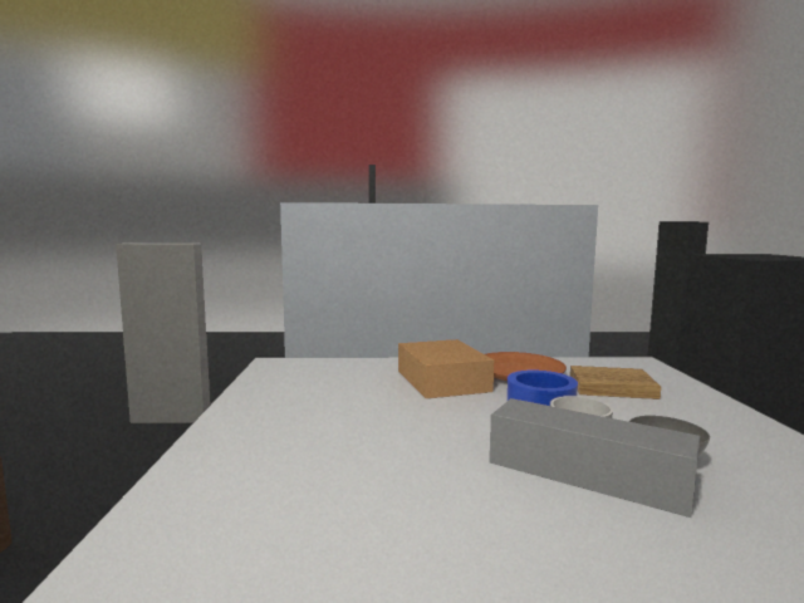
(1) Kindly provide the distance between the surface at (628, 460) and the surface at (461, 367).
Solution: 337 millimetres
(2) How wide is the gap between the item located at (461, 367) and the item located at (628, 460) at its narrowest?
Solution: 182 millimetres
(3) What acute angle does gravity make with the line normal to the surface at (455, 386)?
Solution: 90 deg
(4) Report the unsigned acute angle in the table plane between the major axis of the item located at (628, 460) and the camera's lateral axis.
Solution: 32 deg
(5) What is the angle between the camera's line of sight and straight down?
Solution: 81 deg
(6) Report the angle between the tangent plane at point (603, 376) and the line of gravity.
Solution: 90 deg
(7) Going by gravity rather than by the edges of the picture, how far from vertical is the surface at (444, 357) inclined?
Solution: 89 deg
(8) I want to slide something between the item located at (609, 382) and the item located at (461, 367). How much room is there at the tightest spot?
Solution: 139 millimetres
